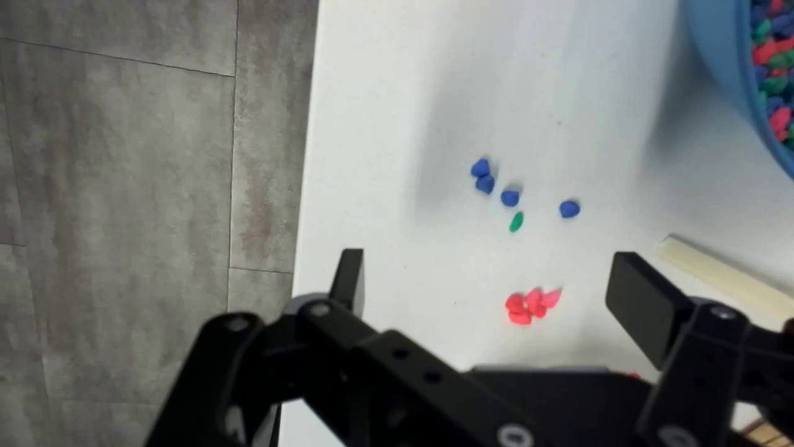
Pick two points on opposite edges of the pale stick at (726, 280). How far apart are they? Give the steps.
True size ≈ 1.6 cm
Edges: (721, 291), (735, 263)
Size in the image = √((735 − 721)² + (291 − 263)²) = 31 px
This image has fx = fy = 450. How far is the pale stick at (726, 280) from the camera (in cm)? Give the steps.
Distance from the camera = focal length × true size / size in the image = 450 × 1.6 / 31 = 23.2 cm
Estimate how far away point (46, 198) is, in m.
1.030
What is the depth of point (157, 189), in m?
1.045
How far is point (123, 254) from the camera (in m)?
1.099
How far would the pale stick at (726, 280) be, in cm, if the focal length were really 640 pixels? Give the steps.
Distance from the camera = focal length × true size / size in the image = 640 × 1.6 / 31 = 33.0 cm
